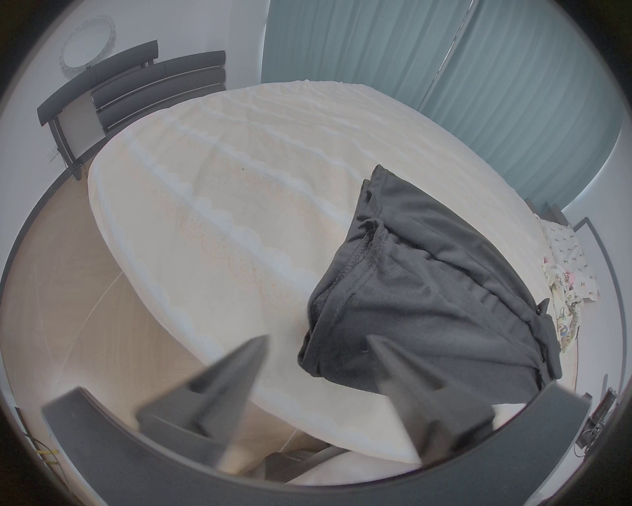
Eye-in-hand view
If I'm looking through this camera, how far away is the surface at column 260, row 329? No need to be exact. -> 10 centimeters, roughly.
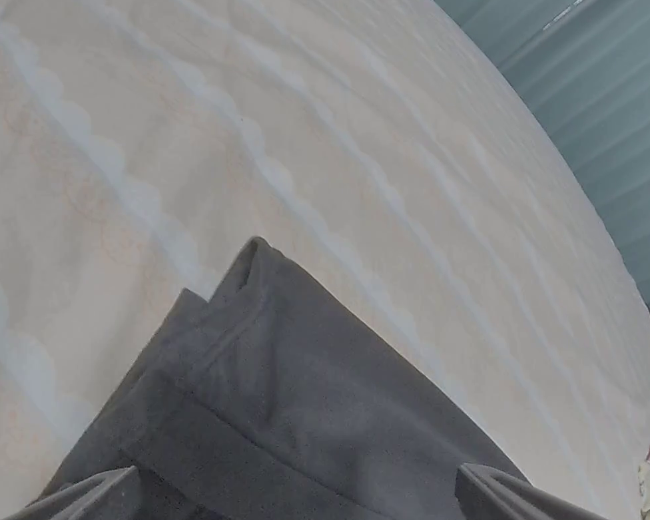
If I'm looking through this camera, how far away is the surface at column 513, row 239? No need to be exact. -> 35 centimeters, roughly.
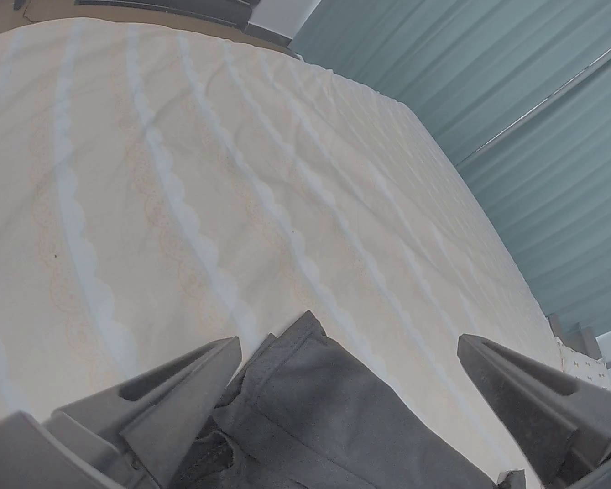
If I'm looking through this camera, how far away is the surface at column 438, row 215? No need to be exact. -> 49 centimeters, roughly.
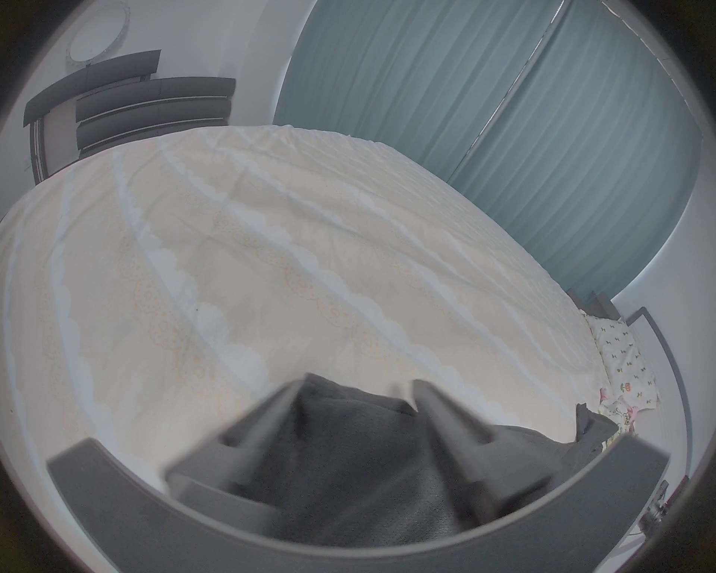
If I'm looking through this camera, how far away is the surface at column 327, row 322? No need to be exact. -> 12 centimeters, roughly.
